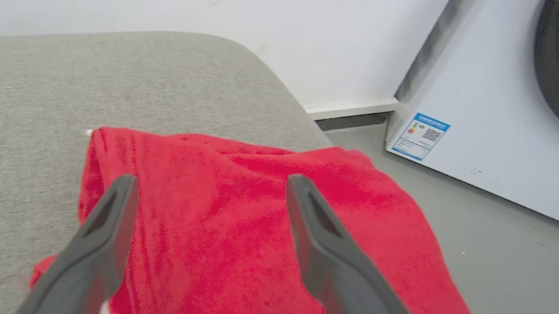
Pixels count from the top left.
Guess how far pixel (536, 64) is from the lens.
Approximately 28.7 in

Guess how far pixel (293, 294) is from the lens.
Approximately 7.3 in

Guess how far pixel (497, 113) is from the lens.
Approximately 31.9 in

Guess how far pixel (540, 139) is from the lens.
Approximately 32.8 in

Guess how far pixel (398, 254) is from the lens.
Approximately 9.4 in

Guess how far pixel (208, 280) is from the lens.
Approximately 6.8 in

